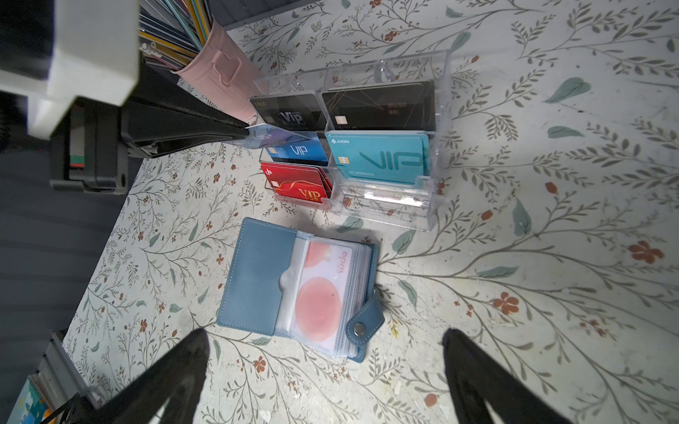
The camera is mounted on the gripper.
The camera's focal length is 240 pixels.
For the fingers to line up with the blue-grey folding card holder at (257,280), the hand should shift 0.07 metres to the left.
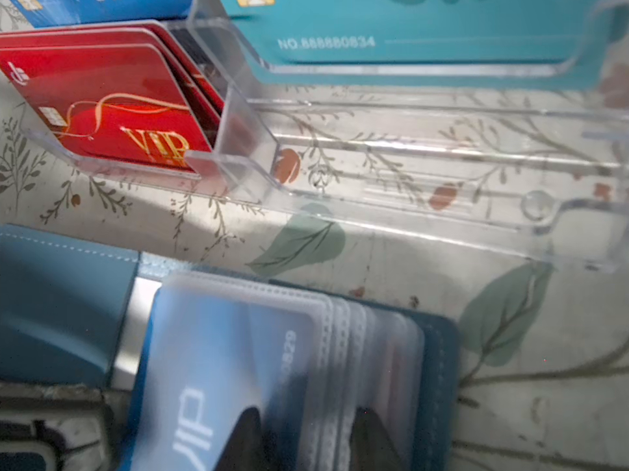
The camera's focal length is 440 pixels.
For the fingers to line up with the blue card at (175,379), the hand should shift 0.03 metres to the left.
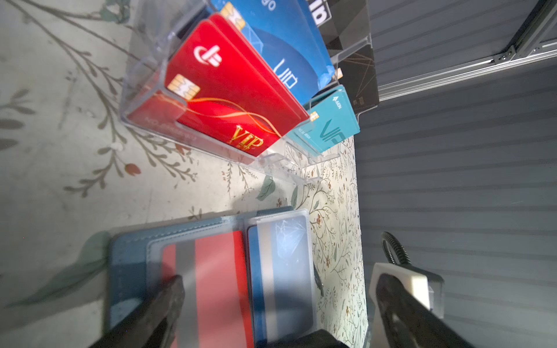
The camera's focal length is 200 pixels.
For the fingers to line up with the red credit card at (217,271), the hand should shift 0.04 metres to the left.
